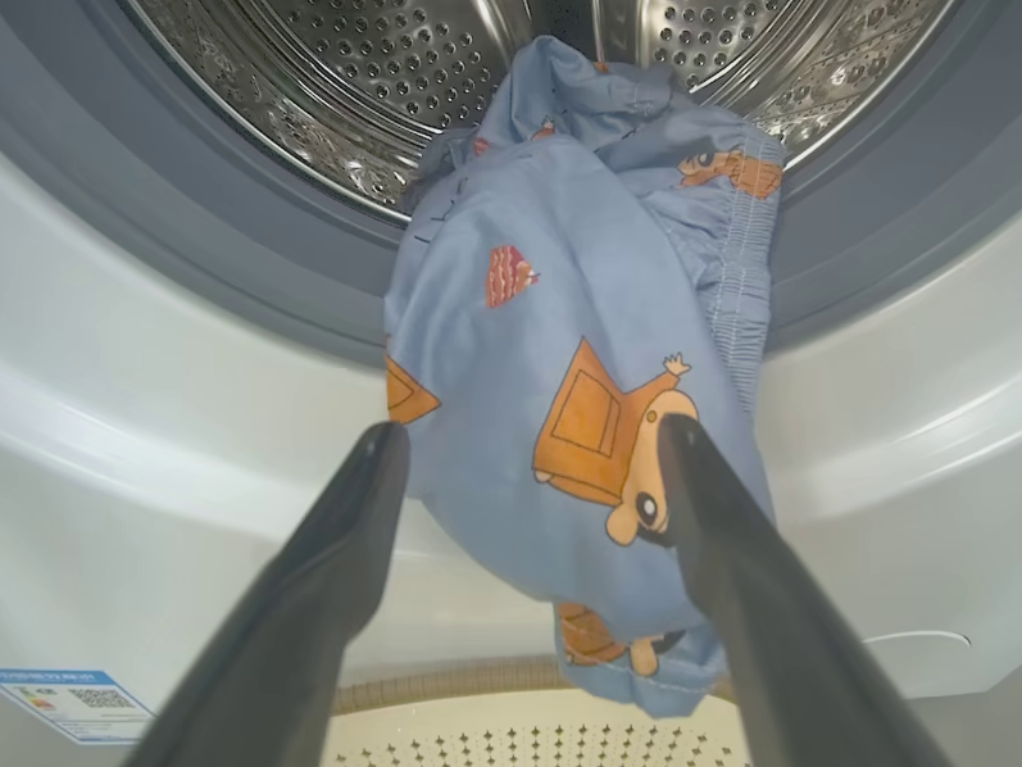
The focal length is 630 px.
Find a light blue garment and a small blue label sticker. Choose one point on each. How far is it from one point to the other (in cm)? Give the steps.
Light blue garment: at (577, 300), depth ≈ 16.4 cm
Small blue label sticker: at (81, 700), depth ≈ 31.7 cm
Difference in the image plane ≈ 31.8 cm
Depth difference = 31.7 - 16.4 = 15.3 cm
Straight-line distance = sqrt(difference in the image plane^2 + depth difference^2) = sqrt(31.8^2 + 15.3^2) = 35.3 cm
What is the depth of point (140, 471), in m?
0.21
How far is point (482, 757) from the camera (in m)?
0.33
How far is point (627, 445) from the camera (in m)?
0.15
